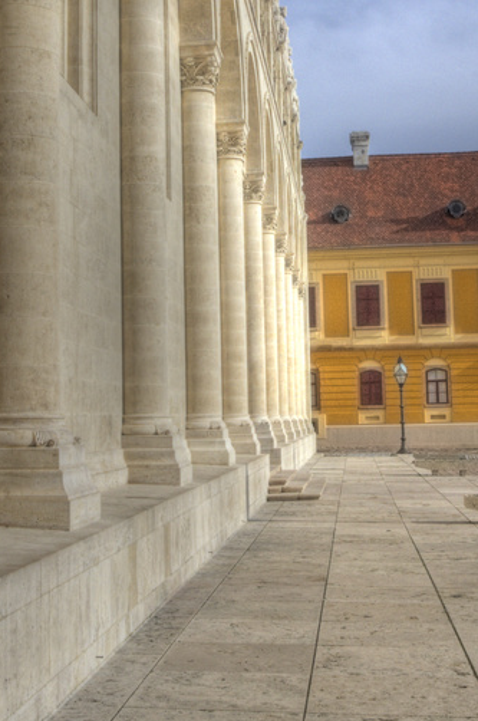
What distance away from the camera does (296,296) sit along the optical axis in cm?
4558

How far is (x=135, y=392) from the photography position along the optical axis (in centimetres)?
1387

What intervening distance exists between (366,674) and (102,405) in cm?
580

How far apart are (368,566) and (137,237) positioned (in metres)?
4.51

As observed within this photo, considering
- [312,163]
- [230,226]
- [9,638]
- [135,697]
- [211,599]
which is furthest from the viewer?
[312,163]

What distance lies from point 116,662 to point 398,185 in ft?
174

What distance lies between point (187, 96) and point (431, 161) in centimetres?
4305

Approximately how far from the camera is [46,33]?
884cm

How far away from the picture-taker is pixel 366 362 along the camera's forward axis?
5571cm

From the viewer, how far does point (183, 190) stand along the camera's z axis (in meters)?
18.7

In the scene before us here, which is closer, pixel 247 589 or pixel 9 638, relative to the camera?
pixel 9 638

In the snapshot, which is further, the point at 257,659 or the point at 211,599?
the point at 211,599

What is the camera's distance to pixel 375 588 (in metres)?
11.2

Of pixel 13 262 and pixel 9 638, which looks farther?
pixel 13 262

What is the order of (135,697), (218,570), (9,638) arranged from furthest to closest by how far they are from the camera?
(218,570)
(135,697)
(9,638)

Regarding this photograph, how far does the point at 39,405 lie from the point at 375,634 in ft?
9.45

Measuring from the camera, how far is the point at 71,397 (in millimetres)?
11125

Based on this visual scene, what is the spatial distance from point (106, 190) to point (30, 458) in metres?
5.59

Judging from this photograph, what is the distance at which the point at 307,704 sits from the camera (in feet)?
22.6

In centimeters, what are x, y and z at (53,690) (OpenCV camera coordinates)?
(-101, 177, 670)

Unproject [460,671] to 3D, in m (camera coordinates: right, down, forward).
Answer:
(1.32, 1.87, 7.75)

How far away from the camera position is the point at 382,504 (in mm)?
21138

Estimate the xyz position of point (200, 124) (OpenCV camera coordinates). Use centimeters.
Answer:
(-59, -367, 1868)
